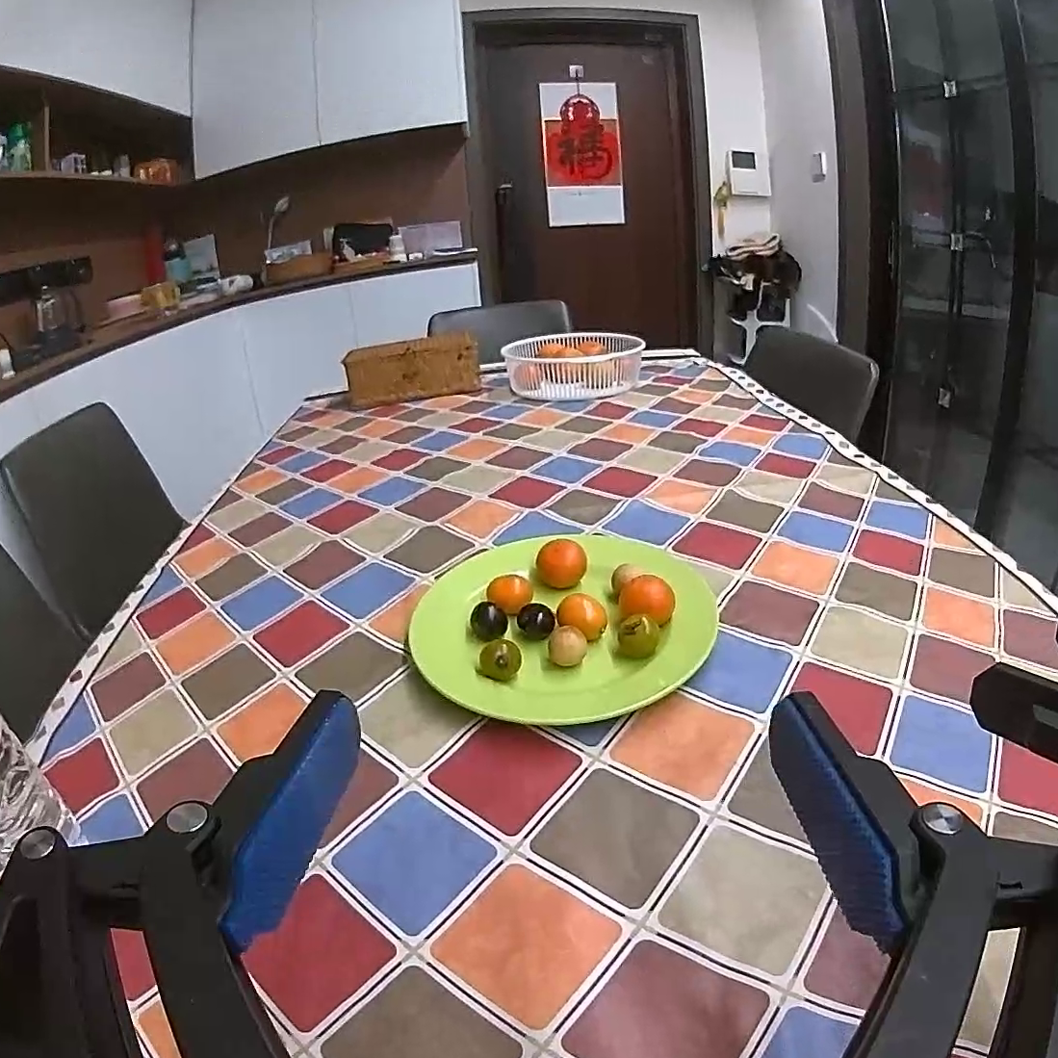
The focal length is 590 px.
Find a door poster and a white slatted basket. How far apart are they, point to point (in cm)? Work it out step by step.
Door poster: pixel (583, 160), depth ~ 216.4 cm
White slatted basket: pixel (606, 373), depth ~ 97.5 cm
Gap across the image ~ 134.0 cm
Depth gap = 216.4 - 97.5 = 118.9 cm
Total distance = sqrt(gap across the image**2 + depth gap**2) = sqrt(134.0**2 + 118.9**2) = 179.1 cm
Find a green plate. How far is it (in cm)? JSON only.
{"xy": [610, 685], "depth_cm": 36.7}
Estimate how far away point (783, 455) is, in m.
0.72
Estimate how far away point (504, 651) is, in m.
0.38
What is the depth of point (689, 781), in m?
0.31
